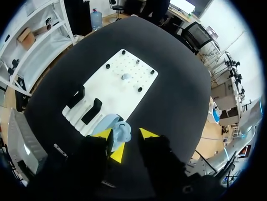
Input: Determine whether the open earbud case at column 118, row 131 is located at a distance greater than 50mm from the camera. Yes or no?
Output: Yes.
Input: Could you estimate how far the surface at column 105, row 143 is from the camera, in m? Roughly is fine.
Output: 0.08m.
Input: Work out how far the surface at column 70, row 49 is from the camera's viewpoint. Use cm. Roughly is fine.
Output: 26cm.
